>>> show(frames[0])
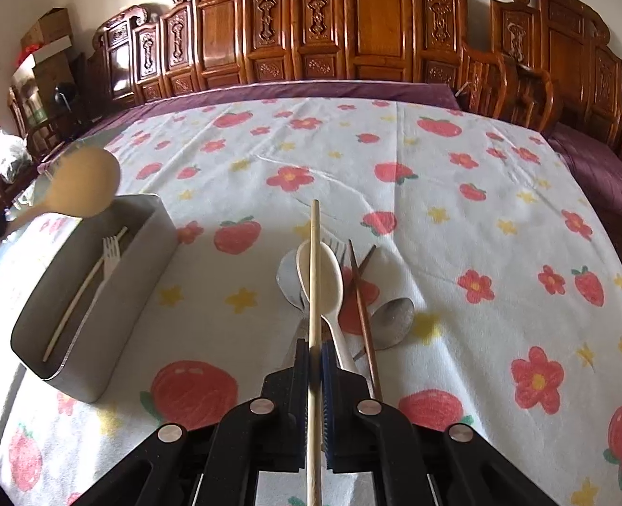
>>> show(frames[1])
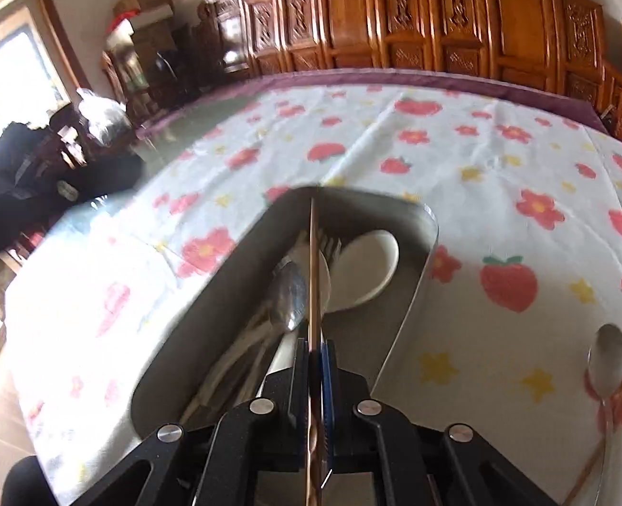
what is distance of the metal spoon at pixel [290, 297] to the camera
7 inches

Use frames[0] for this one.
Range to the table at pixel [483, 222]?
11 inches

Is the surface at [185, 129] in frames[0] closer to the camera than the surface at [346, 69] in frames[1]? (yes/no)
yes

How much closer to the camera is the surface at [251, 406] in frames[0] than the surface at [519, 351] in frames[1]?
3 inches

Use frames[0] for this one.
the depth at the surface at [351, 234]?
11 inches

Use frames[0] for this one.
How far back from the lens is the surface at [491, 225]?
11 inches

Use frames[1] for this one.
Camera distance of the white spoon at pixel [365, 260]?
8 inches

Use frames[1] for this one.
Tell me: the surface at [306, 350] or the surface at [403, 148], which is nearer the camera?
the surface at [306, 350]

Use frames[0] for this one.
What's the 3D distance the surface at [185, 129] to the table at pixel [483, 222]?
22 inches

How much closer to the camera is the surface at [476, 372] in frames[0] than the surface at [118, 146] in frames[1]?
48 inches

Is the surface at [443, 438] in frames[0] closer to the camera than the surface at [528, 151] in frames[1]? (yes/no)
yes

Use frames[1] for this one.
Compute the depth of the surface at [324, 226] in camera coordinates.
9 inches

